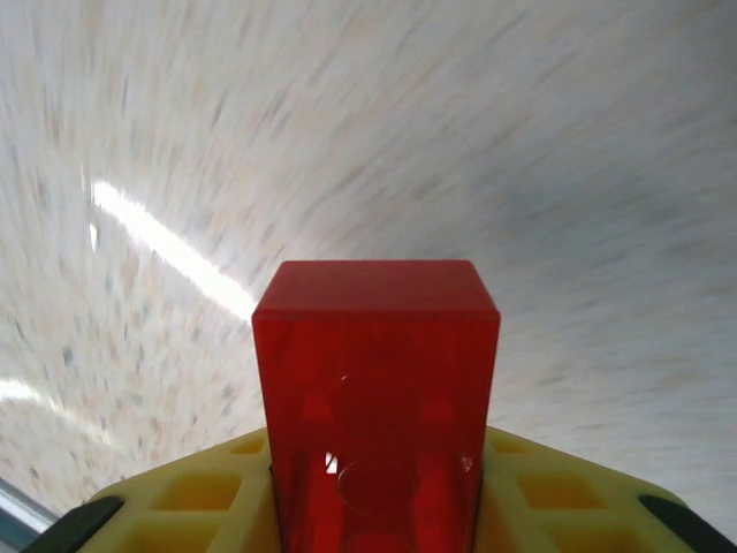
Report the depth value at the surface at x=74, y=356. 15.8 centimeters.
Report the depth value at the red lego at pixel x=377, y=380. 6.4 centimeters.
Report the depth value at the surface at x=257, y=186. 13.9 centimeters.
